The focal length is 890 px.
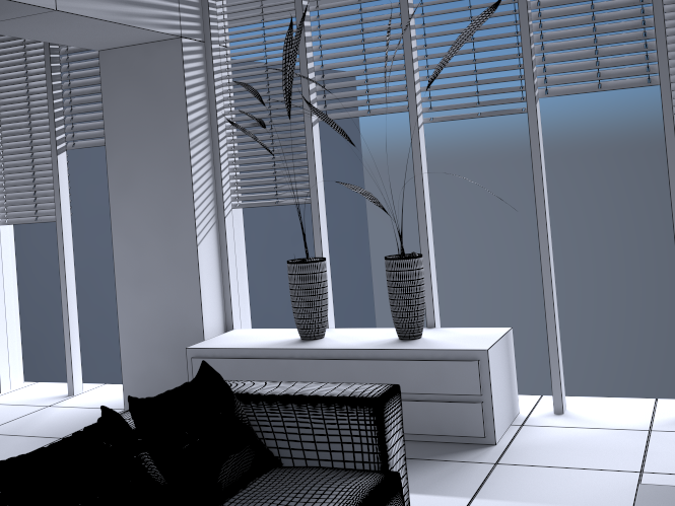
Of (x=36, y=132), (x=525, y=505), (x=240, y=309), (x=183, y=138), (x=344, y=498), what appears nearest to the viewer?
(x=344, y=498)

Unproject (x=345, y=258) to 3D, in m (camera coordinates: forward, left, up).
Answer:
(17.45, -0.15, -0.09)

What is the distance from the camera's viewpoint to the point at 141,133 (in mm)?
5318

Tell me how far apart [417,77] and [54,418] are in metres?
2.99

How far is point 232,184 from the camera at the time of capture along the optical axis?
556 centimetres

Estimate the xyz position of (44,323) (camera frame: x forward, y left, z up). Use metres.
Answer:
(11.34, 3.71, -0.89)

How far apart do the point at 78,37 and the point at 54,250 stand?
23.2ft

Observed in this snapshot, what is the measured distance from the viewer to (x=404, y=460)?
11.0ft

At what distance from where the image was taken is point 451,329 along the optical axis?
4.96 m

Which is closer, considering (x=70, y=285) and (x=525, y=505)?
(x=525, y=505)

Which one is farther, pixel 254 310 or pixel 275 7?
pixel 254 310

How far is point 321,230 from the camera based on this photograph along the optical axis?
5243 mm

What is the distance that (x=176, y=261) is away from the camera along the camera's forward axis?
532 centimetres

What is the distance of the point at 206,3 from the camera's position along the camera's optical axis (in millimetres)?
5363

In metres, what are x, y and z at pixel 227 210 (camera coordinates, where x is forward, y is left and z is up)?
(5.50, 0.68, 0.26)

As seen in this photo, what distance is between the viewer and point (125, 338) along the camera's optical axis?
5510 millimetres

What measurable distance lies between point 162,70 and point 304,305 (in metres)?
1.65

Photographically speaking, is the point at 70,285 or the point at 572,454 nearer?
the point at 572,454

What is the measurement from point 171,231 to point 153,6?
133 centimetres

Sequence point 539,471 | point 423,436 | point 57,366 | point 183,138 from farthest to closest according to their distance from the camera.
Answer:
point 57,366
point 183,138
point 423,436
point 539,471

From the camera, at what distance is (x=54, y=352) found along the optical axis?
11.5 metres

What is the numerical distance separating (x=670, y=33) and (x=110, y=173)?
3.28 metres

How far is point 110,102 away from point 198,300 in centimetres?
133
